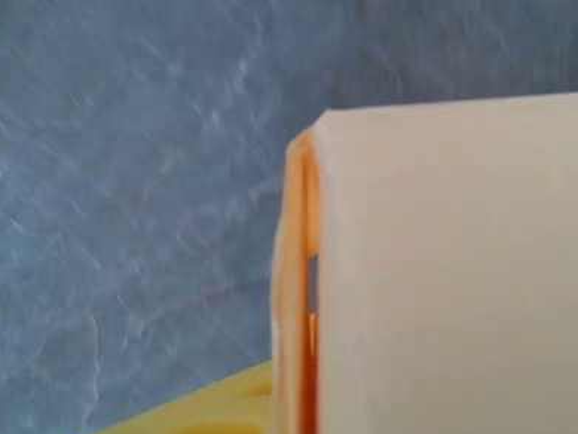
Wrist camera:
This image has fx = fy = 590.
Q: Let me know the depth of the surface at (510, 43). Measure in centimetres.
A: 14.6 cm
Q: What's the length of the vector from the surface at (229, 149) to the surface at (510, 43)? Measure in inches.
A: 3.2 in
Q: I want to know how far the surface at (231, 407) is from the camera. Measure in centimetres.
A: 7.5 cm
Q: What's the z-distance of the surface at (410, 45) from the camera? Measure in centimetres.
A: 15.0 cm
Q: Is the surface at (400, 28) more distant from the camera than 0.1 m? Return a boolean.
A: true
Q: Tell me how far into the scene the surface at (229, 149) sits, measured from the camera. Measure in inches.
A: 6.6 in
